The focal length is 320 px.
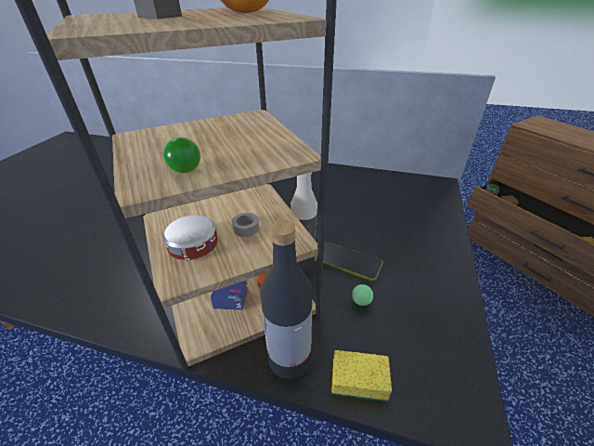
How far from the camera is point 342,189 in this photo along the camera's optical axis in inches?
40.48

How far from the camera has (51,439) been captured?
1.218m

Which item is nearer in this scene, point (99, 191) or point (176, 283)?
point (176, 283)

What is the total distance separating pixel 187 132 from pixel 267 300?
0.304 meters

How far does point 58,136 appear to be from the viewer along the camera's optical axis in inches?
55.37

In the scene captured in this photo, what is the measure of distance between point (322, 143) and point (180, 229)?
0.277 m

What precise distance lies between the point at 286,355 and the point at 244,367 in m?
0.109

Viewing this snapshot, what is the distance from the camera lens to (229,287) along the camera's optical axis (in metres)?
0.640

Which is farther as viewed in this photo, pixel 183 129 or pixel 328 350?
pixel 328 350

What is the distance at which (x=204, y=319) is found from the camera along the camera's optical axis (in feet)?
2.054

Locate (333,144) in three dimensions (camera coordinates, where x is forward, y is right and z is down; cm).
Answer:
(112.4, 12.9, -27.6)

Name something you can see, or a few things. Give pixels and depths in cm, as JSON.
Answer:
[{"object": "can", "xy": [190, 237], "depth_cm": 51.4}, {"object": "ball", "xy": [362, 295], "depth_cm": 64.0}, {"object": "sponge", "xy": [361, 375], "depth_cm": 51.1}]

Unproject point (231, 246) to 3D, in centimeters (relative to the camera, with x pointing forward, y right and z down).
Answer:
(54.8, -11.2, 4.1)

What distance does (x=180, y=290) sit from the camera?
0.473 m

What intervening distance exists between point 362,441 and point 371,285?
0.845 m

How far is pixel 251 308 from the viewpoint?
0.646 m

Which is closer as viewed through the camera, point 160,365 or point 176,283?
point 176,283

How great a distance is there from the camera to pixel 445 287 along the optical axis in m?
0.701
